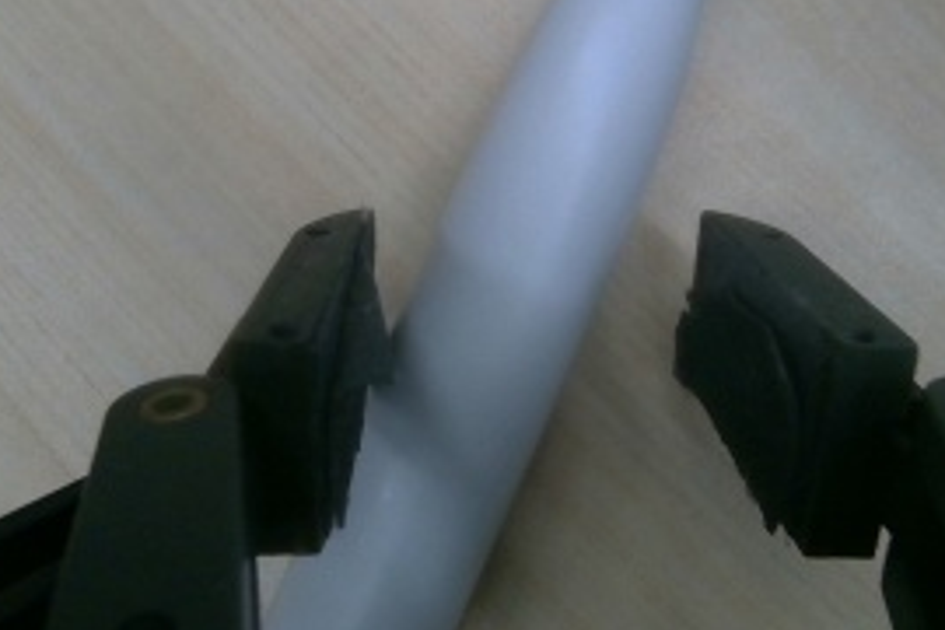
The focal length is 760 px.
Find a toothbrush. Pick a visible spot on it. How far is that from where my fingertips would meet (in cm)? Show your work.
Where the fingertips would meet: pixel (524, 261), depth: about 11.2 cm
Toothbrush: pixel (544, 201), depth: about 10.9 cm
Ahead = object depth - fingertip depth = 10.9 - 11.2 = -0.3 cm
Right of the fingertips: about 0.3 cm
Down from the fingertips: about -0.9 cm
Straight-line distance = sqrt(ahead^2 + right^2 + down^2) = sqrt((-0.3)^2 + 0.3^2 + (-0.9)^2) = 1.0 cm
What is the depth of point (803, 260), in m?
0.082
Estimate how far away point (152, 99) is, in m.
0.126
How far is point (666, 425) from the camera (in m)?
0.121
